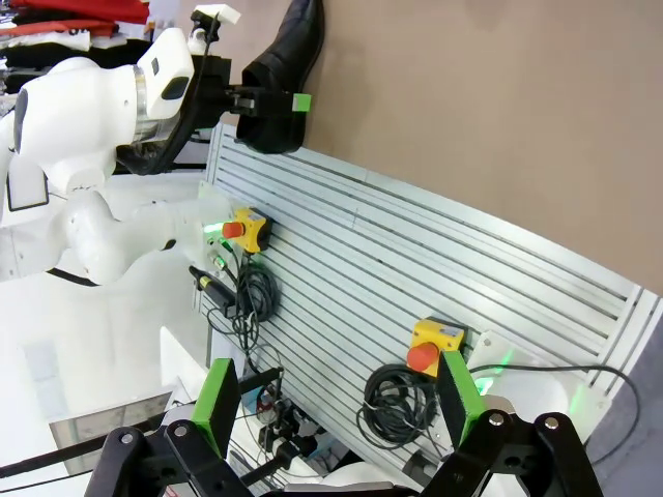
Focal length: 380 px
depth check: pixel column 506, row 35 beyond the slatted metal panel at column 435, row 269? no
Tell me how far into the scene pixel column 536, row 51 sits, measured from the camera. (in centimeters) 32.0
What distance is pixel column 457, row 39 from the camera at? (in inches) 14.8
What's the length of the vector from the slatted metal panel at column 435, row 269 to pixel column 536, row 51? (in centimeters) 36.9
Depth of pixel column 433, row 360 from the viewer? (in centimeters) 52.2
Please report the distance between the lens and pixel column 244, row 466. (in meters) 0.919
